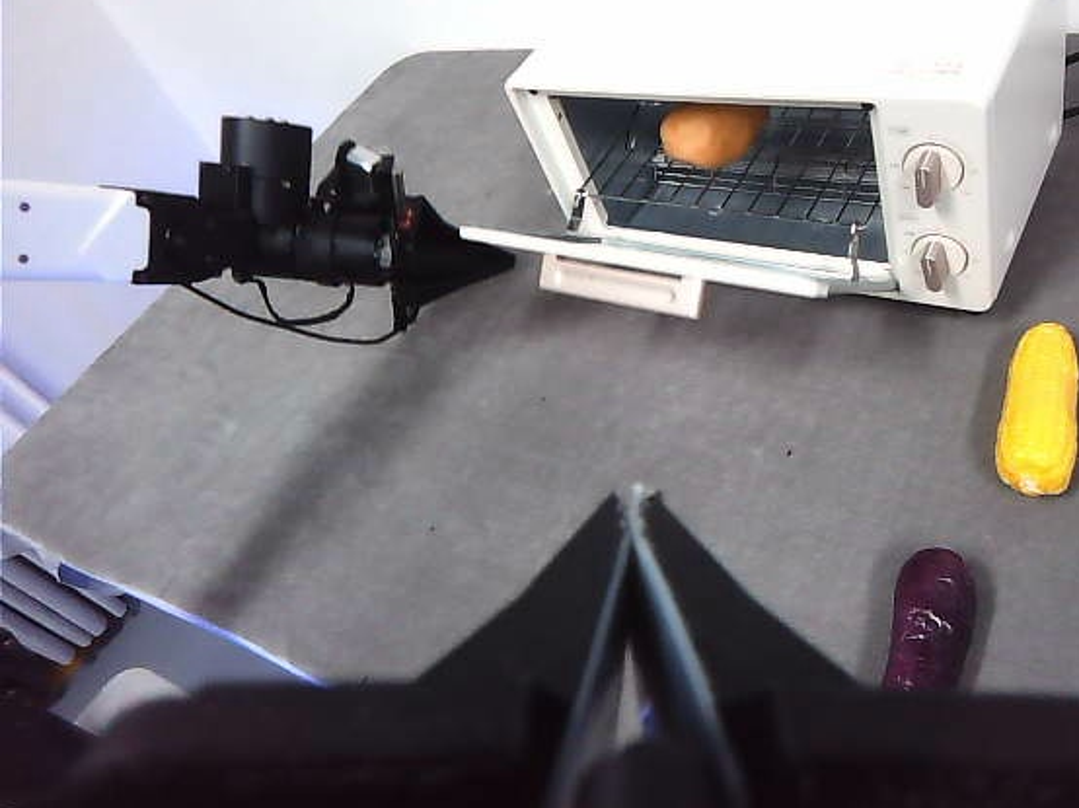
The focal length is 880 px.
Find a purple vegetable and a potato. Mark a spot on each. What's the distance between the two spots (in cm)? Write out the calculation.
Purple vegetable: at (931, 610), depth ~ 47.7 cm
Potato: at (707, 135), depth ~ 62.1 cm
Difference in the image plane ~ 31.3 cm
Depth difference = 62.1 - 47.7 = 14.4 cm
Total distance = sqrt(difference in the image plane**2 + depth difference**2) = sqrt(31.3**2 + 14.4**2) = 34.5 cm
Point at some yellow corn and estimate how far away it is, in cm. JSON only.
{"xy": [1037, 440], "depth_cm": 52.9}
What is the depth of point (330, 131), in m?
1.162
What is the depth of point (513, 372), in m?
0.756
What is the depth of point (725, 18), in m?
0.636
